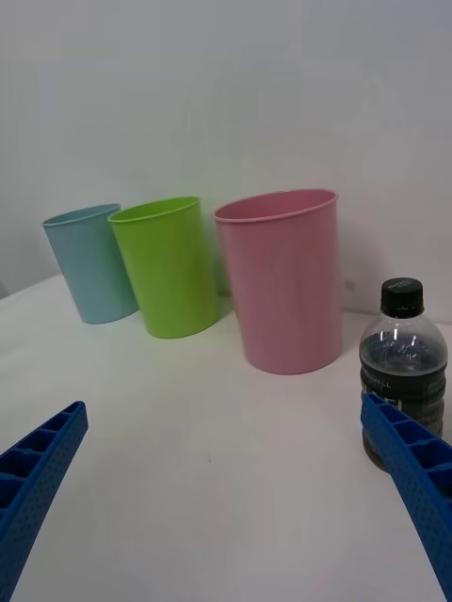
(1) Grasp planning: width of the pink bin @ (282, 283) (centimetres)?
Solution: Somewhere near 14.4cm.
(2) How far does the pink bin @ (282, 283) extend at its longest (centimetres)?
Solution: 26.5cm or so.
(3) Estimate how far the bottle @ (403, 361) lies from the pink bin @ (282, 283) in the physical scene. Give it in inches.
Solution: Roughly 7.3in.
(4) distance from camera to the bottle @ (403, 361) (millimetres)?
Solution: The camera is 290mm from the bottle @ (403, 361).
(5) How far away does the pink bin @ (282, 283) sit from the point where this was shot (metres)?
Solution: About 0.446m from the camera.
